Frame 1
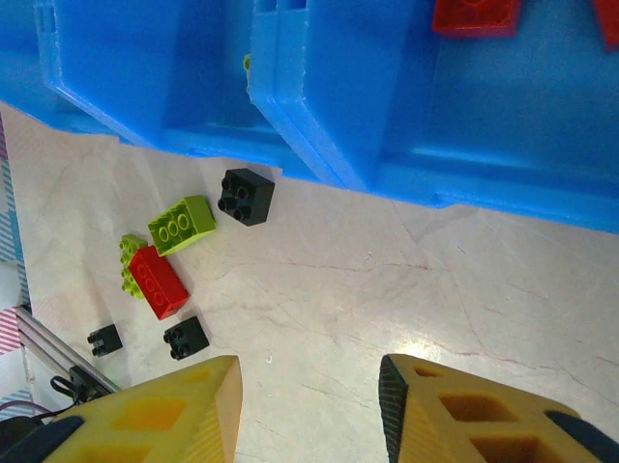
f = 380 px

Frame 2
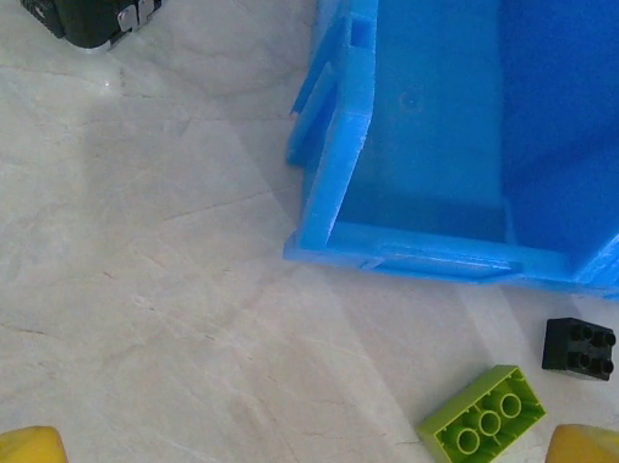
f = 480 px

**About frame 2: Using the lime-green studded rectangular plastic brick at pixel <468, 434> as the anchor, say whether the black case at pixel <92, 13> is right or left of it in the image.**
Left

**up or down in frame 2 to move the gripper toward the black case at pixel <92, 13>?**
Up

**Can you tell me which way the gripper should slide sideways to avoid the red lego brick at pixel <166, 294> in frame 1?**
Right

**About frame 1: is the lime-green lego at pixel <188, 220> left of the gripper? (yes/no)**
Yes

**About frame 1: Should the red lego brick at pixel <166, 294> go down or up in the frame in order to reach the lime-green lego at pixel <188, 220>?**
Up

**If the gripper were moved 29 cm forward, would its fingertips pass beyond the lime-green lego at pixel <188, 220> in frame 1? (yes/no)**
Yes

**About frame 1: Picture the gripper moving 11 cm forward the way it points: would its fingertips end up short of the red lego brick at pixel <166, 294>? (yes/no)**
Yes

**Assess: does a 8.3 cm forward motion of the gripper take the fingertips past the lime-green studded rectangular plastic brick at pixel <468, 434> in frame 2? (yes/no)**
No

